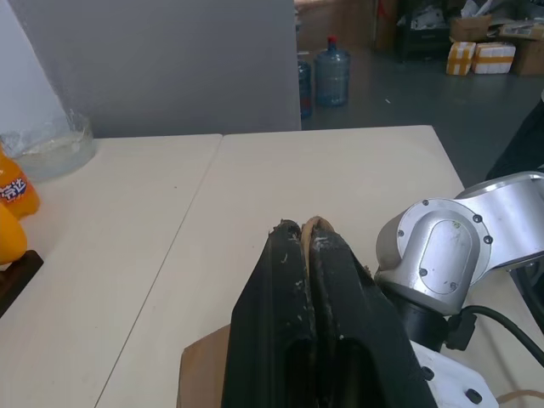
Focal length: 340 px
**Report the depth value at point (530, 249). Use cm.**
19.2 centimetres

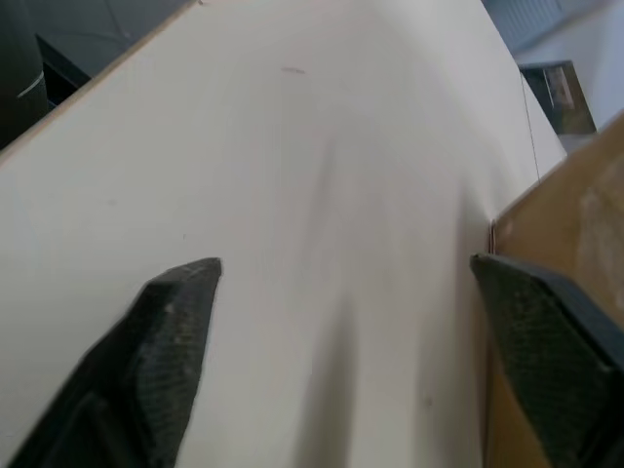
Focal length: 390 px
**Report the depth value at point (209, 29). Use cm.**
14.9 centimetres

